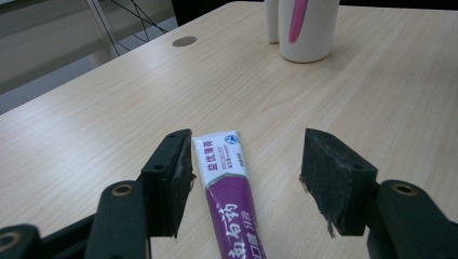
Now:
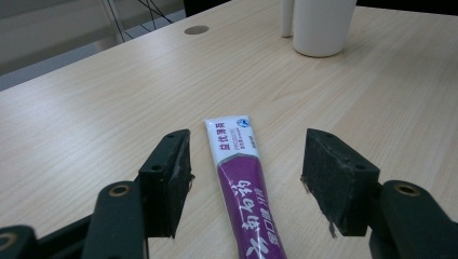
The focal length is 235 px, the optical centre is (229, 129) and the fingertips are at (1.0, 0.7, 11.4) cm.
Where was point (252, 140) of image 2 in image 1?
[240, 158]
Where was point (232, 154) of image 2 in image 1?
[220, 175]
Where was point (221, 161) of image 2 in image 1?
[209, 183]
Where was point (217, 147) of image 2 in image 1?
[205, 168]
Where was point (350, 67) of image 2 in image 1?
[338, 71]
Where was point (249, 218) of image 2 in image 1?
[236, 245]
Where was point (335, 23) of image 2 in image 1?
[319, 28]
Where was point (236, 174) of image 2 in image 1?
[223, 196]
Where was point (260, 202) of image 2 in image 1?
[247, 226]
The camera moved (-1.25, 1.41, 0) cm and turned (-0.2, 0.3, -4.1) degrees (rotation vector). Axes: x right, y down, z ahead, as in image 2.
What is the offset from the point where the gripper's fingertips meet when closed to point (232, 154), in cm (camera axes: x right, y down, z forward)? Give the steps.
In image 1: (220, 175)
Lens distortion: small
With the camera's turn undone = (220, 175) rotated by (0.2, -0.3, 4.1) degrees = (216, 173)
Disparity in y = 173 - 154 = 19 px
Pixels from centre = 173 - 129 = 44 px
Depth = (focal length * move down - pixels from centre * move ahead) / disparity = (235 * 1.41 - 44 * 0) / 19 = (331.35 - 0) / 19 = 331.35 / 19 = 17.4 cm
Right of the camera = (x - centre x) * depth / focal length = (232 - 229) * 17.4 / 235 = 0.2 cm
Down from the camera = (y - centre y) * depth / focal length = (154 - 129) * 17.4 / 235 = 1.9 cm
Offset = (right, down, depth) - fingertips = (0.2, 1.9, 17.4) - (1.0, 0.7, 11.4) = (-0.8, 1.2, 6.0) cm
Between the fingers? no
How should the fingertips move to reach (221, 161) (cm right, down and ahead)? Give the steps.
In image 1: (209, 183)
Lens distortion: small
With the camera's turn undone = (209, 183) rotated by (0.2, -0.3, 4.1) degrees = (204, 181)
Disparity in y = 181 - 161 = 20 px
Pixels from centre = 181 - 129 = 52 px
Depth = (focal length * move down - pixels from centre * move ahead) / disparity = (235 * 1.41 - 52 * 0) / 20 = (331.35 - 0) / 20 = 331.35 / 20 = 16.6 cm
Right of the camera = (x - centre x) * depth / focal length = (221 - 229) * 16.6 / 235 = -0.6 cm
Down from the camera = (y - centre y) * depth / focal length = (161 - 129) * 16.6 / 235 = 2.3 cm
Offset = (right, down, depth) - fingertips = (-0.6, 2.3, 16.6) - (1.0, 0.7, 11.4) = (-1.6, 1.6, 5.2) cm
Between the fingers? no
